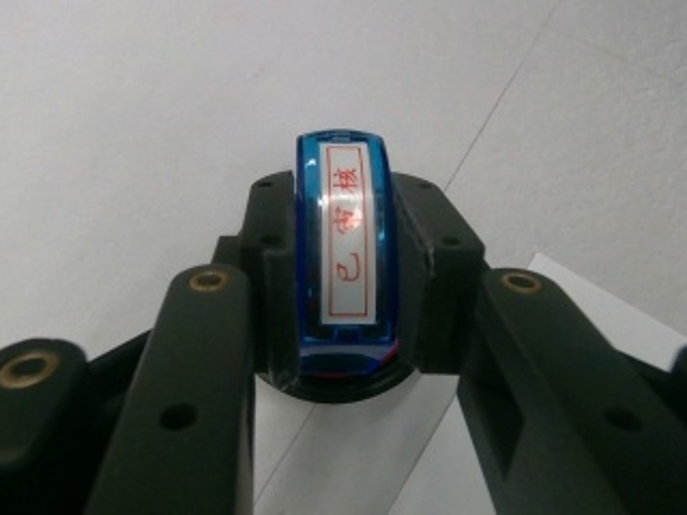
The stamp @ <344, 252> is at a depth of 101 millimeters.
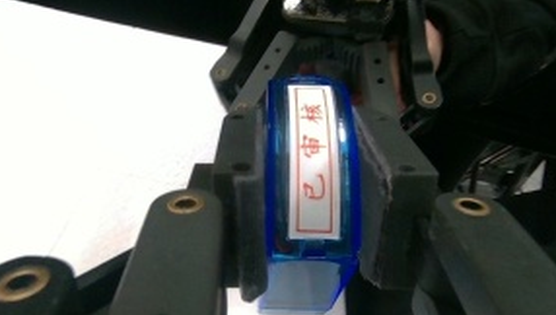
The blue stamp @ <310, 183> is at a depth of 99 millimeters.
